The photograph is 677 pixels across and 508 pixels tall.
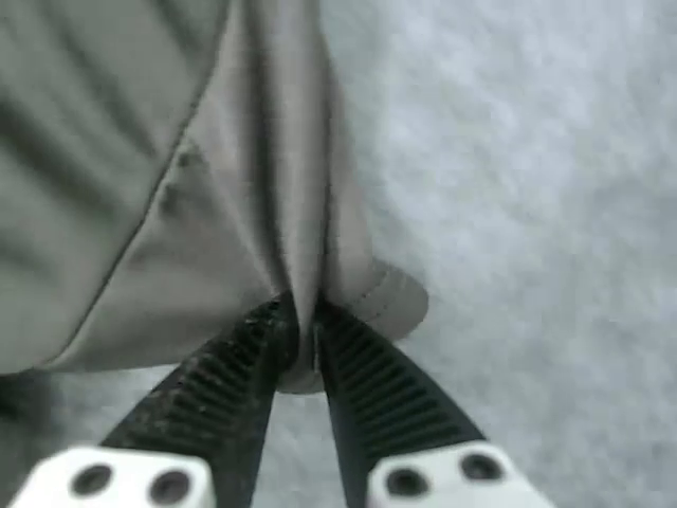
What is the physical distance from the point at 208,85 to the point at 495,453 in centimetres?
9.3

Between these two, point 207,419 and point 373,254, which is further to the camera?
point 373,254

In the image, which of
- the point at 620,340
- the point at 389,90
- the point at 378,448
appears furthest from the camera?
the point at 620,340

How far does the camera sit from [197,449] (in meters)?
0.082

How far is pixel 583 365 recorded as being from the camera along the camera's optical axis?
134mm

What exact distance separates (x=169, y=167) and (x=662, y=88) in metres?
0.115

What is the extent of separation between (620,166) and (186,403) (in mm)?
110

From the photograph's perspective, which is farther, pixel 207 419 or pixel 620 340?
pixel 620 340

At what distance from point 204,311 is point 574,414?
10.9 cm

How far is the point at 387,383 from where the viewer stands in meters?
0.097

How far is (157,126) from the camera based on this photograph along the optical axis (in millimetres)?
111

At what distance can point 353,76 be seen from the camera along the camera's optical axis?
4.24 inches

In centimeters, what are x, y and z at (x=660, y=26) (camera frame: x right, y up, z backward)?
(7.2, 4.8, -10.4)

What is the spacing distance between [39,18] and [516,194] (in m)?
0.114

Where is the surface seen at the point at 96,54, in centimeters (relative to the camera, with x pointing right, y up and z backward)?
(-5.1, 4.2, -10.5)

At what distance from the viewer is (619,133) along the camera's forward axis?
11.2 cm

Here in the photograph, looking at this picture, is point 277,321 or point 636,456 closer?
point 277,321

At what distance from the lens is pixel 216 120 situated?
0.110 meters

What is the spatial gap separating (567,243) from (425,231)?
0.036 metres

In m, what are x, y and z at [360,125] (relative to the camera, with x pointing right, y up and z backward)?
(0.006, 0.028, -0.111)

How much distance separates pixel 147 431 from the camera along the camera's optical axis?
0.083 meters

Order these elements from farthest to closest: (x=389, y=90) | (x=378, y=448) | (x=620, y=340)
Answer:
1. (x=620, y=340)
2. (x=389, y=90)
3. (x=378, y=448)

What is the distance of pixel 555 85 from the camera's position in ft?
0.355
